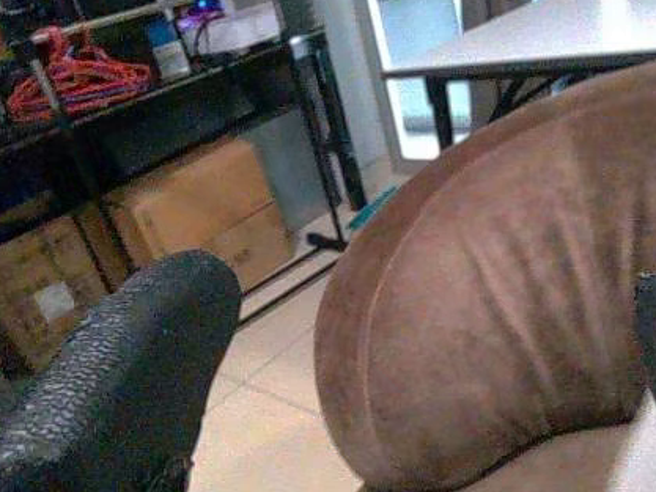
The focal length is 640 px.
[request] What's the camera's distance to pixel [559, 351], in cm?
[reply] 67.5 centimetres.
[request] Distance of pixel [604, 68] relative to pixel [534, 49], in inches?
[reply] 5.6 inches.
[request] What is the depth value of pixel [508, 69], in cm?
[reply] 90.4 centimetres.
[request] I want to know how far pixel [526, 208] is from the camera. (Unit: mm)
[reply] 669 millimetres.
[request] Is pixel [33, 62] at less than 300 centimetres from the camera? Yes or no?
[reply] Yes.
